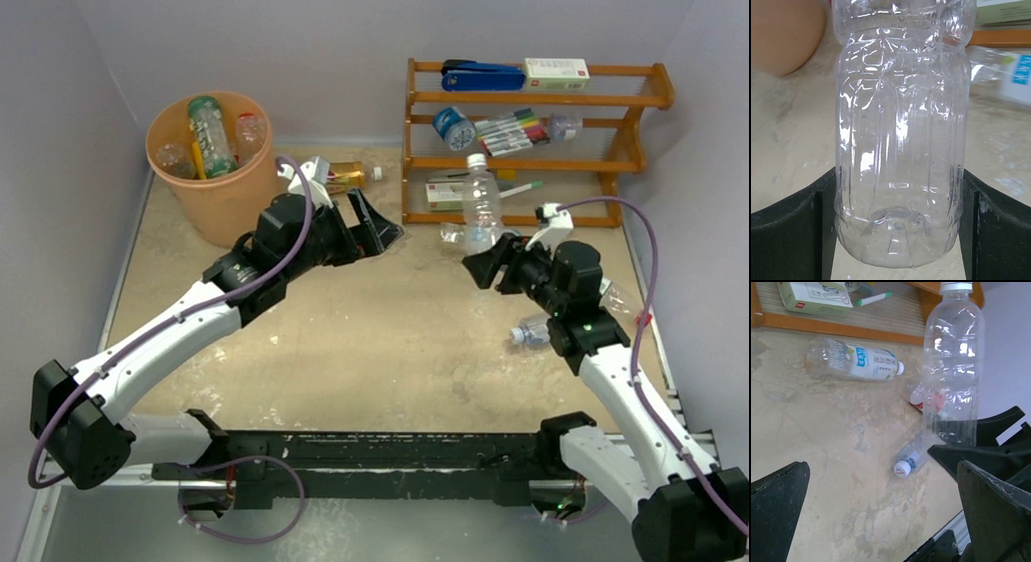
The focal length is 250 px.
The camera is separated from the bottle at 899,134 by 4.2 inches.
